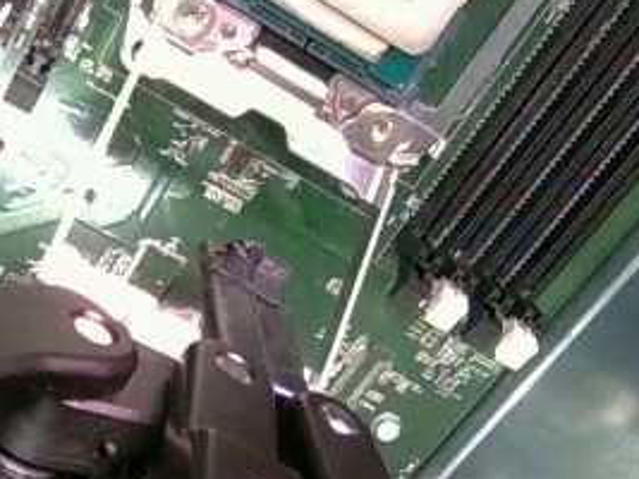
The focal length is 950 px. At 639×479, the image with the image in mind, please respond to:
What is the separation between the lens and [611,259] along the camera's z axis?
9.39 inches

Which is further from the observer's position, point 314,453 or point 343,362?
point 343,362

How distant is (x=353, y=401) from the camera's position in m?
0.248

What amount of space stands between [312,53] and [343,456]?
0.110m

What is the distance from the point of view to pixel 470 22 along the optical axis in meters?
0.212

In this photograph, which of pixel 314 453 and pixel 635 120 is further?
pixel 635 120

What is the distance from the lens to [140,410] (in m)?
0.112

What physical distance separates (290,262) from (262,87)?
0.151 feet

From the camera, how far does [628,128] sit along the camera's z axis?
225 mm

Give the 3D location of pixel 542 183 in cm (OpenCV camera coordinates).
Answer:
(4.9, -1.2, 22.9)

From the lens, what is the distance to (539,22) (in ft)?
0.704

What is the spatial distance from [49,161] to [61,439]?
11.7cm

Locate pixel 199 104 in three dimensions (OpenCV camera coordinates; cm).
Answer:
(-2.7, -2.9, 21.2)

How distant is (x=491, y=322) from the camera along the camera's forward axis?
22.3 cm

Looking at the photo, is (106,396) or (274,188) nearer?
(106,396)

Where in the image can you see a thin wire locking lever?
(364, 276)

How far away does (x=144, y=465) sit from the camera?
0.371ft

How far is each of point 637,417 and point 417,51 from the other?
0.292 ft
